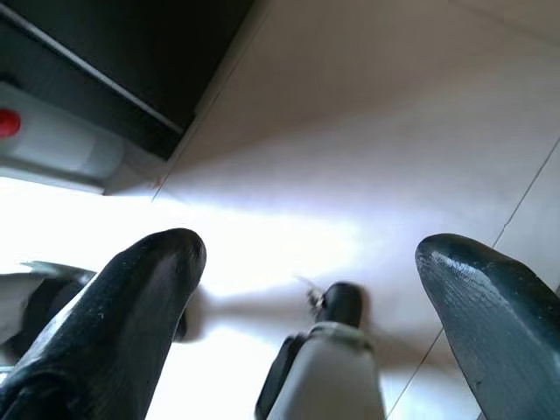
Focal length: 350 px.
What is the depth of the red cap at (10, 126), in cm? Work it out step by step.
True span ≈ 3.5 cm
Edges: (10, 110), (10, 136)
Apparent span = 136 − 110 = 26 px
Distance from the camera = focal length × true span / apparent span = 350 × 3.5 / 26 = 47.1 cm
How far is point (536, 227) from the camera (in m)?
0.556
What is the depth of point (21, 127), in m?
0.503
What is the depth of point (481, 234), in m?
0.569
